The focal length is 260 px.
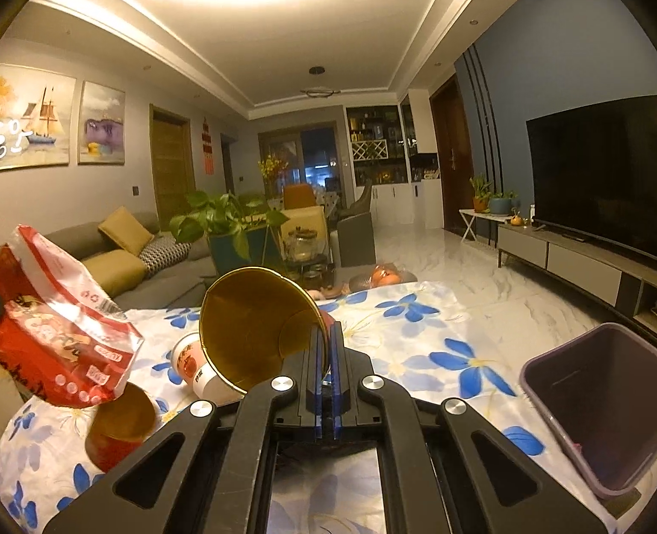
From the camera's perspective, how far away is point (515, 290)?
146.6 cm

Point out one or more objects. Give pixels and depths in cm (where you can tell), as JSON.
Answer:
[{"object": "white printed cup", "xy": [194, 369], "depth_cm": 21.8}, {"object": "potted plant", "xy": [233, 228], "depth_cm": 51.3}, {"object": "TV", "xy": [605, 172]}, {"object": "purple-rimmed bin", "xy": [600, 411]}]

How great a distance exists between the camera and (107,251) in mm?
1331

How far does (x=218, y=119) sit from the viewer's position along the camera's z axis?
3.66 meters

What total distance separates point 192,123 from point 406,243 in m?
3.28

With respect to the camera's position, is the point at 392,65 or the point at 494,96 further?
the point at 392,65

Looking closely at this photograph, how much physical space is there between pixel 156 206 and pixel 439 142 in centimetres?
397.5

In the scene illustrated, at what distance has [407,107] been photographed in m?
3.84

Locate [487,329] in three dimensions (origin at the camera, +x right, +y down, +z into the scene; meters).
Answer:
(0.811, 0.317, 1.144)

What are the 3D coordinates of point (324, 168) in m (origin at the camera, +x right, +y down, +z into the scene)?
(-0.075, -1.776, 4.565)

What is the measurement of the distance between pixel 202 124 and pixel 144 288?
3.06 meters

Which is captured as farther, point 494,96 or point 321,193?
point 321,193

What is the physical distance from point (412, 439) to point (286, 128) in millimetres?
5082

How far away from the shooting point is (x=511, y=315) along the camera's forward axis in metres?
1.21

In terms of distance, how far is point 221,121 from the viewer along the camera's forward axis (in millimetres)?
3760

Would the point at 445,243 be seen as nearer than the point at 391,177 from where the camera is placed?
Yes

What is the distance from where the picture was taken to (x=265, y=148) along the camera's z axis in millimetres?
4529

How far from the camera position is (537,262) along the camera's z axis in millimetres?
1380
